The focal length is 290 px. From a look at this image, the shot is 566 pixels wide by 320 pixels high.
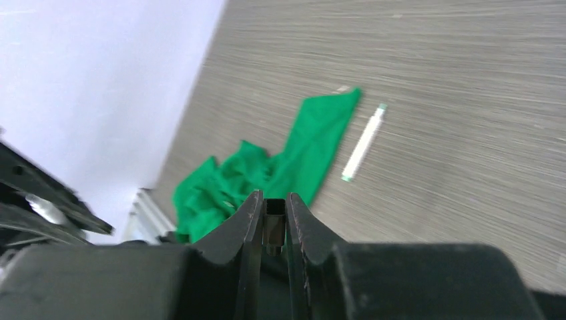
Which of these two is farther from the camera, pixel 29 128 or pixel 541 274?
pixel 29 128

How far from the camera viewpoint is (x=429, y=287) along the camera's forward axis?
31 mm

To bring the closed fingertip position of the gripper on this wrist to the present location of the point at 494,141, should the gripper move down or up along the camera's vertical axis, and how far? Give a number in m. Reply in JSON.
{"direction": "up", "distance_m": 0.041}

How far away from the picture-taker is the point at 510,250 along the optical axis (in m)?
0.27

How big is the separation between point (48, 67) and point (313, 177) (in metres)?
0.57

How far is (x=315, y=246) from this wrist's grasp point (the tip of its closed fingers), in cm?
7.3

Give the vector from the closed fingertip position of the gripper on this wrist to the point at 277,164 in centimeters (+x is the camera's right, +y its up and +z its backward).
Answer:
(-0.1, 1.7, -30.6)

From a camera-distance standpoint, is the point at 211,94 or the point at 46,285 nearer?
the point at 46,285

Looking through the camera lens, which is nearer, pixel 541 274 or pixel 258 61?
pixel 541 274

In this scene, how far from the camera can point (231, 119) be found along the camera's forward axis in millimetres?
591

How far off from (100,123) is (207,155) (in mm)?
276

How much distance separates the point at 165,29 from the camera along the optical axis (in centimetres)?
68.6

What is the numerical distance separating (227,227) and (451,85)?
341mm

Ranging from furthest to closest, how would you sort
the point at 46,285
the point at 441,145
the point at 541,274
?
the point at 441,145 > the point at 541,274 > the point at 46,285

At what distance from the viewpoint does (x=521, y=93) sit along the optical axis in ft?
0.95

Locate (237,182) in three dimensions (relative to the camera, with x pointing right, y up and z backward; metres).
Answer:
(-0.069, -0.031, -0.481)

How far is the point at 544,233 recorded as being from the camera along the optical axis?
25.7cm

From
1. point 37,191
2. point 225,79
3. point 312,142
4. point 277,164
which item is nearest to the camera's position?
point 37,191

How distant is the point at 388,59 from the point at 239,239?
38.3cm

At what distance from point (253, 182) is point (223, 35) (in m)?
0.41

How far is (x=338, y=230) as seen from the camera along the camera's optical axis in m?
0.39

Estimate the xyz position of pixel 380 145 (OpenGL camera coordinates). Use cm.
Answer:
(13.1, 2.3, -37.4)

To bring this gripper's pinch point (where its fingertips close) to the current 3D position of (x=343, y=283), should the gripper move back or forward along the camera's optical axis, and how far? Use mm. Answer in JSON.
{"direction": "back", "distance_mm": 114}

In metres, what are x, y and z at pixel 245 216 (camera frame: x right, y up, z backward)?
(-0.012, -0.019, -0.105)

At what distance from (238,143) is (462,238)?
1.292 feet

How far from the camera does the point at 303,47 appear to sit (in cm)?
50.0

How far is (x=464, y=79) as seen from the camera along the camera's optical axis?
32.5cm
